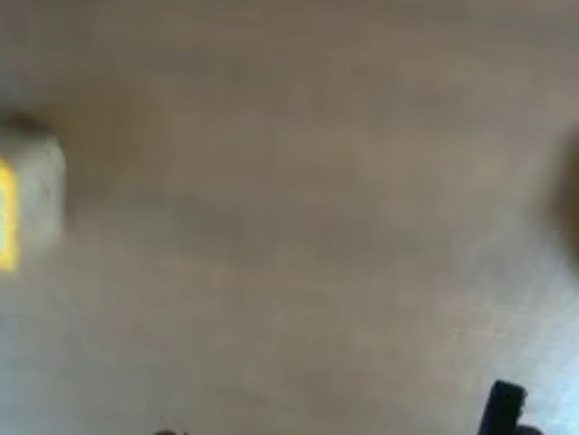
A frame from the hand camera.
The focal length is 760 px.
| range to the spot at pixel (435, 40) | 21.7 cm |
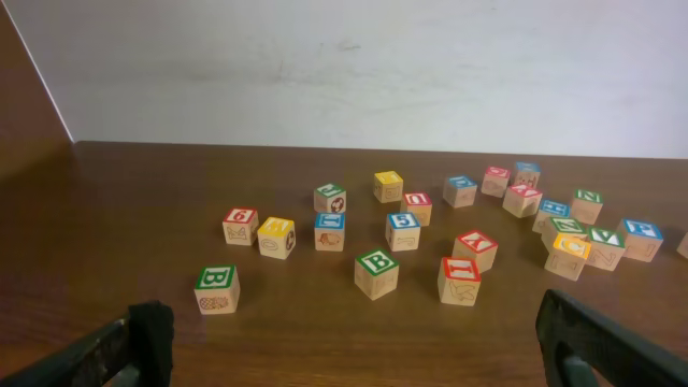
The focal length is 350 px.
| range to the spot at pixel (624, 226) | 37.4 cm |
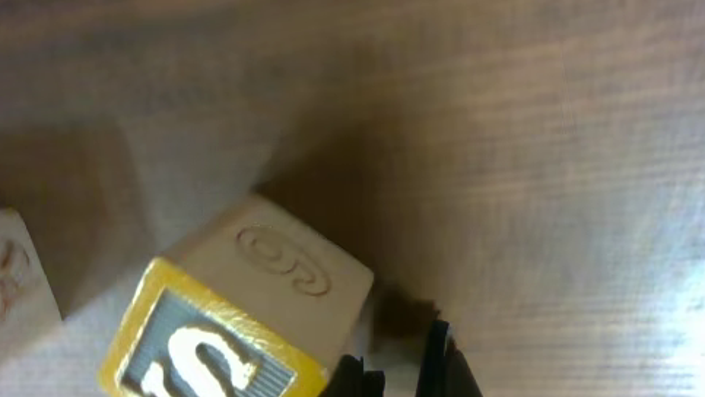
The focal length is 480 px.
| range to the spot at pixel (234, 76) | 8.9 cm |
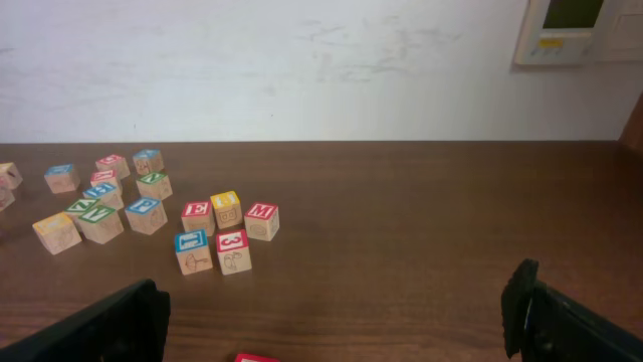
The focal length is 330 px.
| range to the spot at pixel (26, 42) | 53.9 cm |
